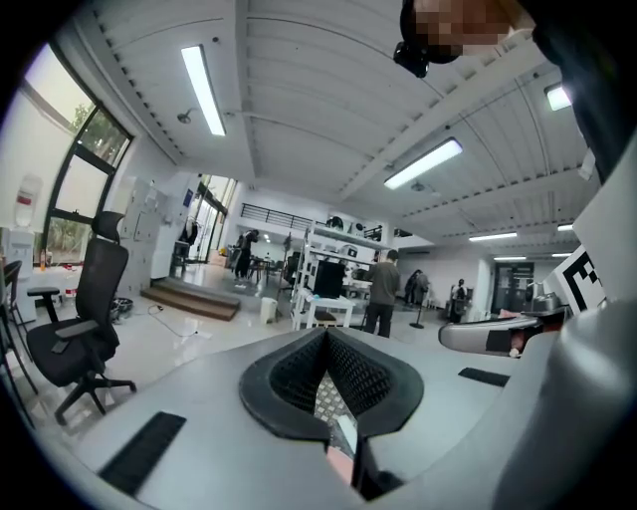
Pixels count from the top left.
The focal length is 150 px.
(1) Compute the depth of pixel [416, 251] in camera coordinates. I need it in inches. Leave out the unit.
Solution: 214.2
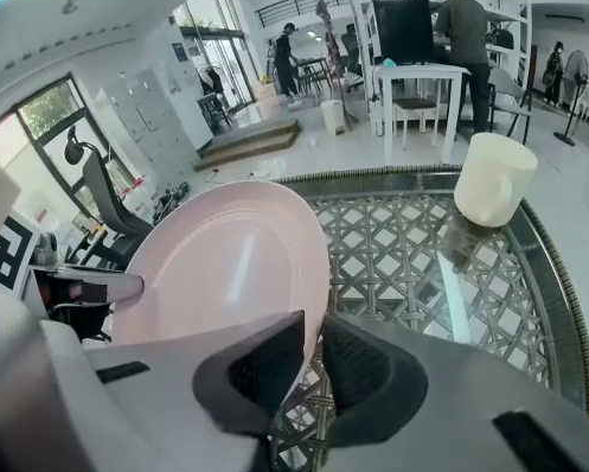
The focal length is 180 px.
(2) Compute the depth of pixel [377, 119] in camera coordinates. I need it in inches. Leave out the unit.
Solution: 61.8
